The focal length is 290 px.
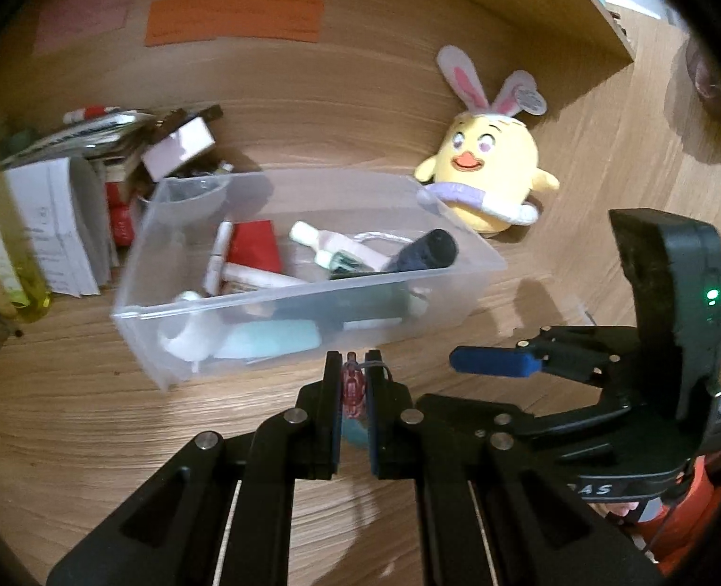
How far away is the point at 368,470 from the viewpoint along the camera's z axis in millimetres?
148

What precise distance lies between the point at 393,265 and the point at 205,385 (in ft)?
0.521

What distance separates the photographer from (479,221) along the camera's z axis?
34.3 centimetres

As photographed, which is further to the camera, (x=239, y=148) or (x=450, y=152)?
(x=450, y=152)

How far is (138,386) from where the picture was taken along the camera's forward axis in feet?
0.483

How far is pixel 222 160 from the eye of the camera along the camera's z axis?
275 millimetres

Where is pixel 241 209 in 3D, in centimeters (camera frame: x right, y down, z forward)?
(-11.2, -7.9, 25.1)

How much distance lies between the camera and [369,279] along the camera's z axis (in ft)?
0.517

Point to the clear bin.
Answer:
[308,295]

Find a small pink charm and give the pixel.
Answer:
(353, 388)

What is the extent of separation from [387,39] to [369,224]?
0.835 ft

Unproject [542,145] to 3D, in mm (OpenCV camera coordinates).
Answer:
(275, -220, 331)

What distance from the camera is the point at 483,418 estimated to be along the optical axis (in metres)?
0.116

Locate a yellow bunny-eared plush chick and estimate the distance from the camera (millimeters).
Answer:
(488, 184), 313 millimeters

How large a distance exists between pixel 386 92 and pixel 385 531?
451 millimetres

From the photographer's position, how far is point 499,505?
0.050 m

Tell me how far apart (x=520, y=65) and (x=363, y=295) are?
0.473 m

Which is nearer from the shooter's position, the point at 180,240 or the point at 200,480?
the point at 200,480

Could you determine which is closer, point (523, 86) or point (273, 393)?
point (273, 393)

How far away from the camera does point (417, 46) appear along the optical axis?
0.281m
